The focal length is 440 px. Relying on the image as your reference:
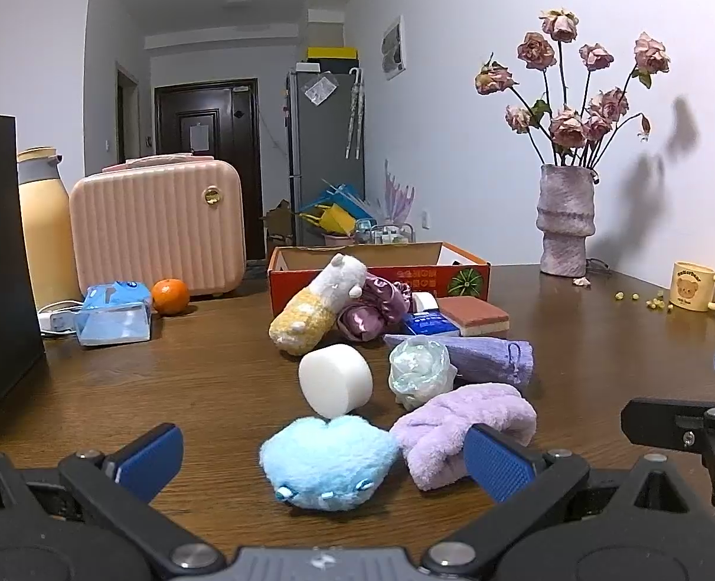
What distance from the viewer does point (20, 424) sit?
32.0 centimetres

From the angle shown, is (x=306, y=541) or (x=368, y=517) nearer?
(x=306, y=541)

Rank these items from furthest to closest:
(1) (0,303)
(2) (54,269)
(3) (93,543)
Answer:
(2) (54,269) → (1) (0,303) → (3) (93,543)

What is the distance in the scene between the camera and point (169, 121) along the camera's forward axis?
4.410 metres

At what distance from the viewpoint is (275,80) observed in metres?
4.572

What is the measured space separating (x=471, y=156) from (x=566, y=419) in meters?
1.548

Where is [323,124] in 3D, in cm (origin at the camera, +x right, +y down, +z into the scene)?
(-23.9, -125.8, 318.3)

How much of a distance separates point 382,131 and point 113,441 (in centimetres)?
281.0

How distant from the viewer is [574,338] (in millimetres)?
540

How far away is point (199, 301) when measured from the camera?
2.364 feet

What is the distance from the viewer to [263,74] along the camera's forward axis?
14.817ft

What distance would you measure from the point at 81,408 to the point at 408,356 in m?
0.320

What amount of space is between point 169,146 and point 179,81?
30.11 inches

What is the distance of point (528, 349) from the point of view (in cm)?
40.2

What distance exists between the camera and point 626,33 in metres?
0.804

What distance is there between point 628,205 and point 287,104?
2.801 m

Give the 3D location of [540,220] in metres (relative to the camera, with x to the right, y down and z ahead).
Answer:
(0.405, -0.158, 0.911)

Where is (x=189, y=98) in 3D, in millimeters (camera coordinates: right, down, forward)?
(-1849, -2195, 4398)

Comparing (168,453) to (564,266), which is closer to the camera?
(168,453)

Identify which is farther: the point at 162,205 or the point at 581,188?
the point at 581,188

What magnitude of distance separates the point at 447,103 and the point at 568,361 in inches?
66.96

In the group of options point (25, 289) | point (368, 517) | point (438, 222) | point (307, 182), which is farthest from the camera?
point (307, 182)

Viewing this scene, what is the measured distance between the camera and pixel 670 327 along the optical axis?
0.574m
